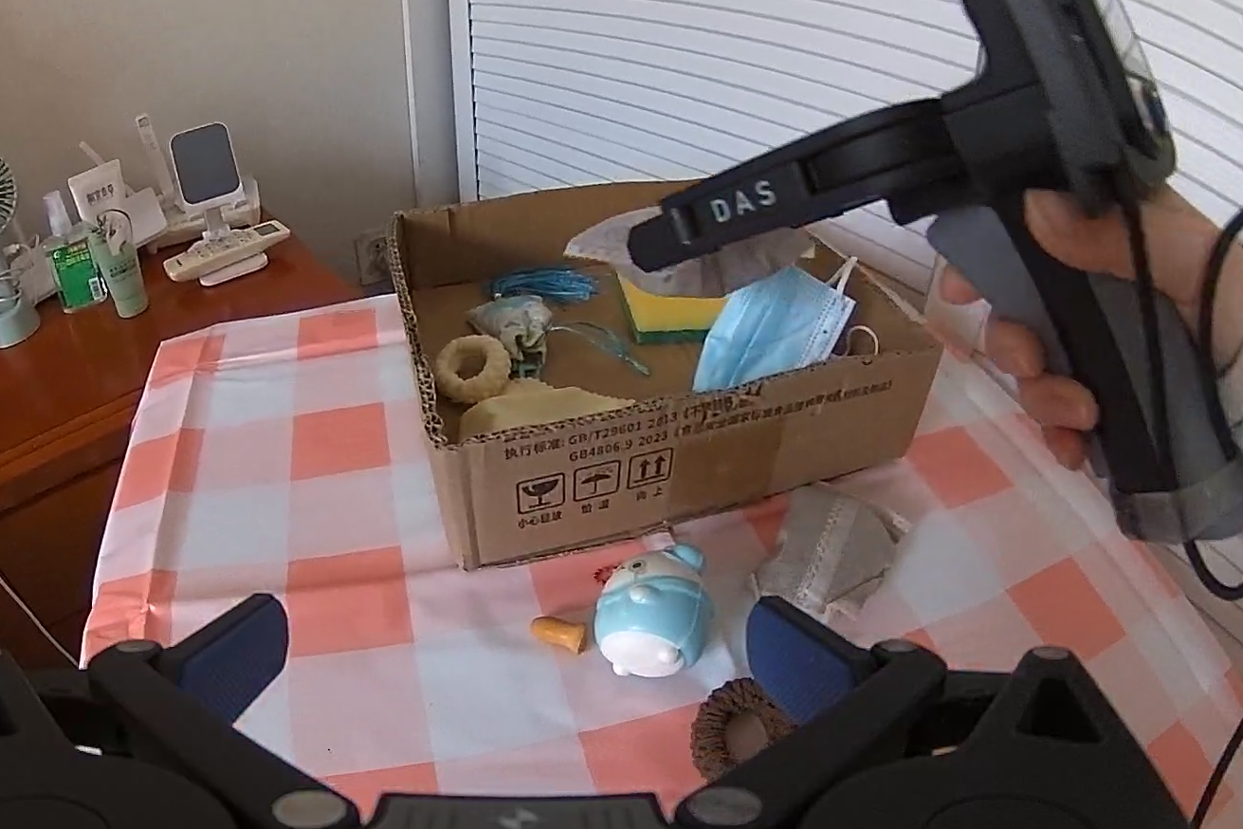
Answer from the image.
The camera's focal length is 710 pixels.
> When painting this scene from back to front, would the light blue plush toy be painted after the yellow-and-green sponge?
Yes.
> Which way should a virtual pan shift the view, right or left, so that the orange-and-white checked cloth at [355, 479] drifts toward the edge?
Right.
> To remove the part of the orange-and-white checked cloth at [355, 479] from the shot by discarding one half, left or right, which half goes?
Left.
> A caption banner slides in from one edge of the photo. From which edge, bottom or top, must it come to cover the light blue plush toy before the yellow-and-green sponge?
Bottom.
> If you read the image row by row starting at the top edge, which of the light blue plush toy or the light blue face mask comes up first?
The light blue face mask.
